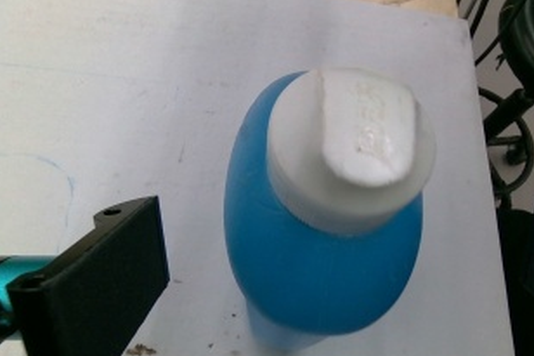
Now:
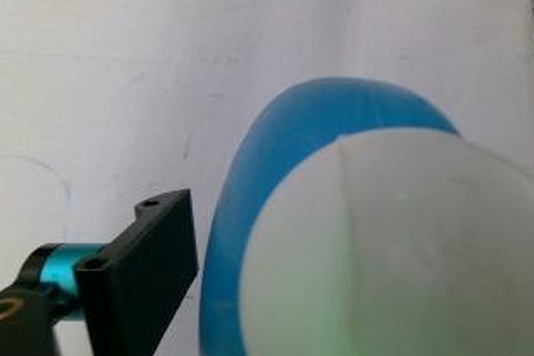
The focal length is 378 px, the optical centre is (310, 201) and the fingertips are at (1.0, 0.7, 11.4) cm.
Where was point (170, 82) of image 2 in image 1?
[169, 99]
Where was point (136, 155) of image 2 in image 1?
[135, 158]
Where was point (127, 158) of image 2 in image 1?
[127, 160]
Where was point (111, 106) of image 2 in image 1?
[116, 116]
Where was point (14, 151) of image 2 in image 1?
[24, 150]
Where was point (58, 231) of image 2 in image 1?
[59, 221]
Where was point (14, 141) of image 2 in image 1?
[25, 141]
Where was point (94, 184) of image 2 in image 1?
[96, 181]
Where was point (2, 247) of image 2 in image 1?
[6, 232]
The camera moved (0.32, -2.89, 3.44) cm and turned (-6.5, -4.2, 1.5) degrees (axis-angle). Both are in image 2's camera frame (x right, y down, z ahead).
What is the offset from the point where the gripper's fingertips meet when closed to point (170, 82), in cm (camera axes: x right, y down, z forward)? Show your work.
In image 1: (169, 99)
Lens distortion: small
With the camera's turn undone = (169, 99) rotated by (6.5, 4.2, -1.5) degrees = (192, 58)
Shift in y = 58 - 82 = -24 px
Pixels from centre = 58 - 201 = -143 px
Depth = (focal length * move down - pixels from centre * move ahead) / shift = (378 * (-2.89) - (-143) * 3.44) / (-24) = (-1092.42 - (-491.92)) / (-24) = -600.5 / (-24) = 25.0 cm
Right of the camera = (x - centre x) * depth / focal length = (170 - 310) * 25.0 / 378 = -9.3 cm
Down from the camera = (y - centre y) * depth / focal length = (82 - 201) * 25.0 / 378 = -7.9 cm
From the fingertips = (right, down, depth) - fingertips = (-9.3, -7.9, 25.0) - (1.0, 0.7, 11.4) = (-10.3, -8.6, 13.6) cm
Between the fingers? no
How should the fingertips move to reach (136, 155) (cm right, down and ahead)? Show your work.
In image 1: (135, 158)
Lens distortion: small
With the camera's turn undone = (135, 158) rotated by (6.5, 4.2, -1.5) degrees = (163, 120)
Shift in y = 120 - 155 = -35 px
Pixels from centre = 120 - 201 = -81 px
Depth = (focal length * move down - pixels from centre * move ahead) / shift = (378 * (-2.89) - (-81) * 3.44) / (-35) = (-1092.42 - (-278.64)) / (-35) = -813.78 / (-35) = 23.3 cm
Right of the camera = (x - centre x) * depth / focal length = (136 - 310) * 23.3 / 378 = -10.7 cm
Down from the camera = (y - centre y) * depth / focal length = (155 - 201) * 23.3 / 378 = -2.8 cm
From the fingertips = (right, down, depth) - fingertips = (-10.7, -2.8, 23.3) - (1.0, 0.7, 11.4) = (-11.7, -3.5, 11.9) cm
Between the fingers? no
